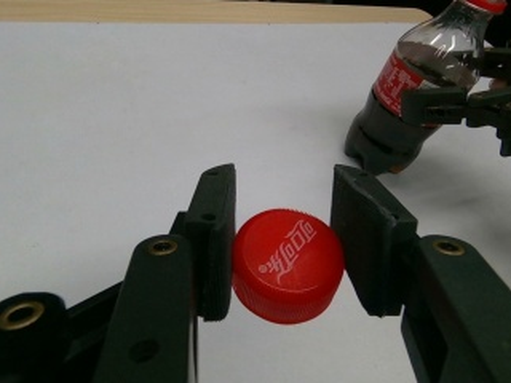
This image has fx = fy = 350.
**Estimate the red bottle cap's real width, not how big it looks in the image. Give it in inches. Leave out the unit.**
1.1

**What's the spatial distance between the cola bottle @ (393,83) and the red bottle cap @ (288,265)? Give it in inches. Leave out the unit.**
8.4

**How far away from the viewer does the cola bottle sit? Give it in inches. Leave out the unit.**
10.0

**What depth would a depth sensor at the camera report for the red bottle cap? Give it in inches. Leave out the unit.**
3.5

